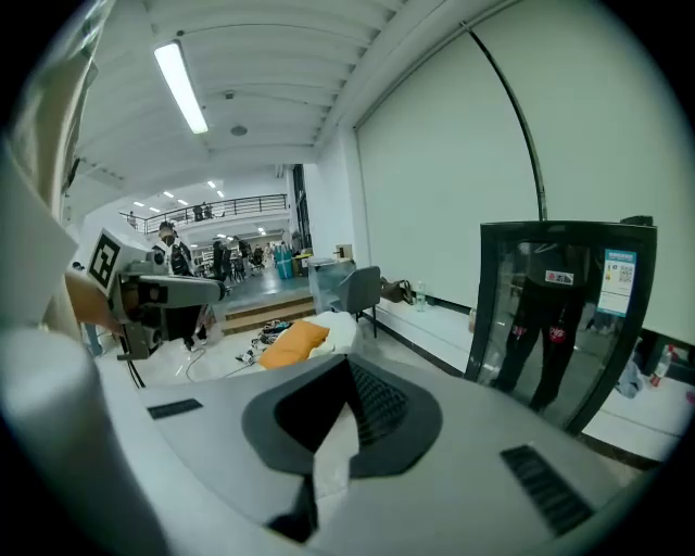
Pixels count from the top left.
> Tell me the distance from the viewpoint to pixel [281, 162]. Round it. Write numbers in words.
Two hundred forty-nine centimetres
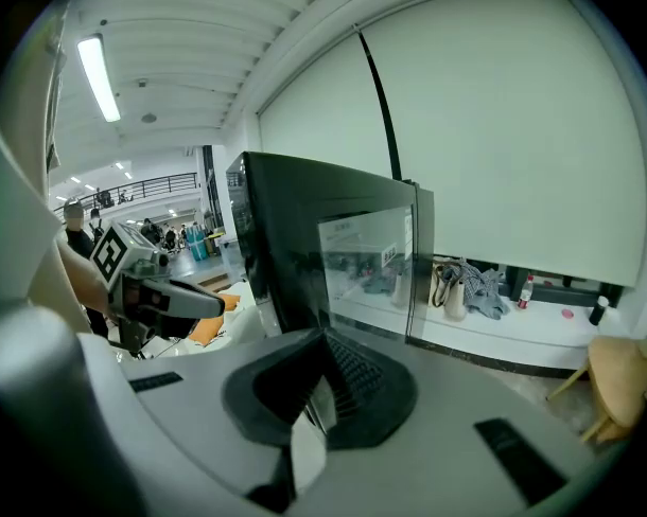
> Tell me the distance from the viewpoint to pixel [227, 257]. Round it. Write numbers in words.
One hundred eighty-five centimetres
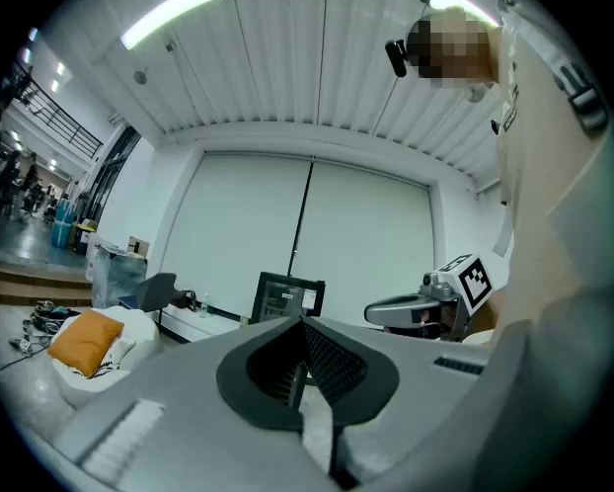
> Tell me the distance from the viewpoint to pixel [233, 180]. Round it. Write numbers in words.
One hundred seventy-eight centimetres
